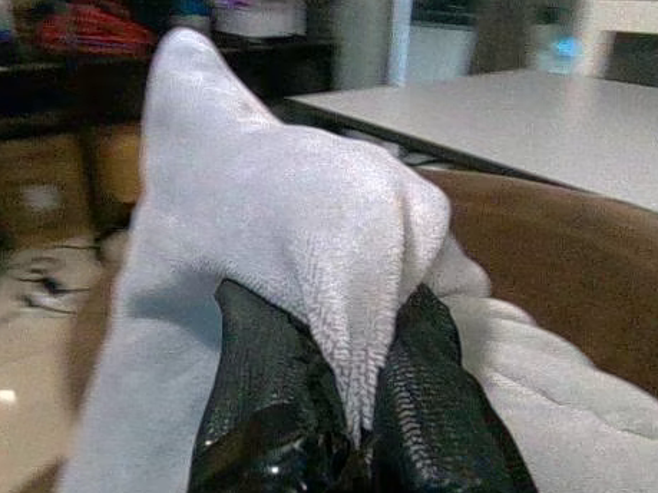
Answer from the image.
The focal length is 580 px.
Input: What depth would a depth sensor at the camera report for the spot at (419,191), in centimeters? Reply in plain English.
Output: From the viewpoint of this photo, the spot at (419,191) is 9.0 cm away.
Input: Who is nearer to the camera, the spot at (492,432) or the spot at (602,27)? Reply in plain English.
Output: Weighing the spot at (492,432) against the spot at (602,27) for camera distance, the nearer is the spot at (492,432).
Input: Say which is nearer to the lens: the spot at (579,198) or the spot at (521,384). Reply in plain English.
Output: Out of the spot at (579,198) and the spot at (521,384), closest to the camera is the spot at (521,384).
